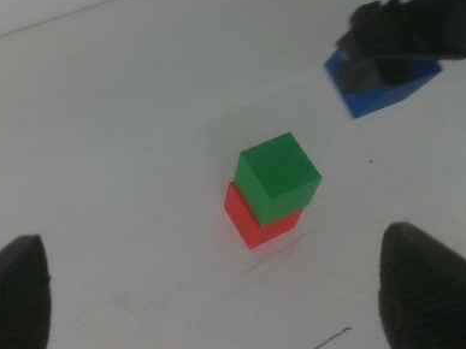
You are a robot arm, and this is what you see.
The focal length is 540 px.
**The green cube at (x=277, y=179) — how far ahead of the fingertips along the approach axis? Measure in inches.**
11.3 in.

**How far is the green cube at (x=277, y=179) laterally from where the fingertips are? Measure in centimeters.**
5.7 cm to the right.

